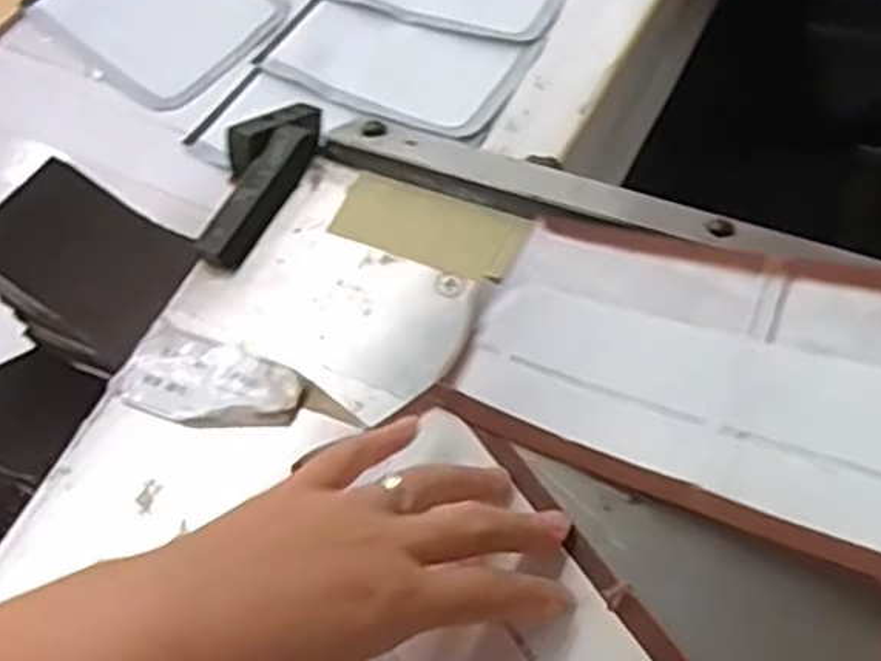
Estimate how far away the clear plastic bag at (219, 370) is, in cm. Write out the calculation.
Edge pixels: (128, 359), (297, 411)
Real span: about 7.5 cm
Span in the image = sqrt((297 - 128)^2 + (411 - 359)^2) = 177 px
Focal length: about 880 px
Depth = focal length * real span / span in the image = 880 * 7.5 / 177 = 37.3 cm
